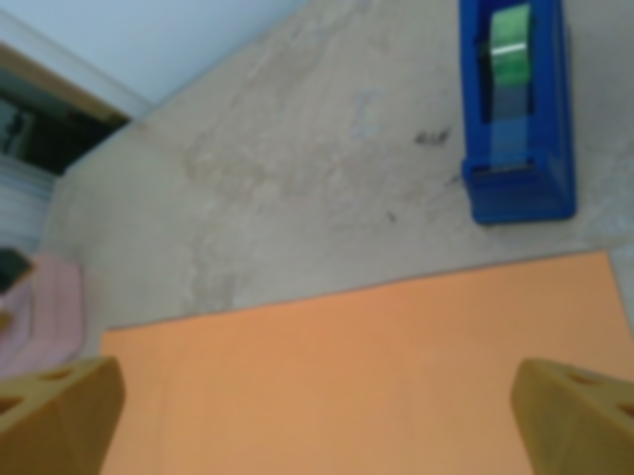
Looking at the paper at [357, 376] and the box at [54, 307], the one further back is the box.
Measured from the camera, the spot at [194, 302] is 43.4 cm away.
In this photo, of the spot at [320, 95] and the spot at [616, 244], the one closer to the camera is the spot at [616, 244].
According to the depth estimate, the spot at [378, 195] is 33.6 cm from the camera.
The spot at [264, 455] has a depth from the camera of 32.1 cm.
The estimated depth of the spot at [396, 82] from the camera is 36.3 cm.
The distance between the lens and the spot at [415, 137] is 33.2 cm.
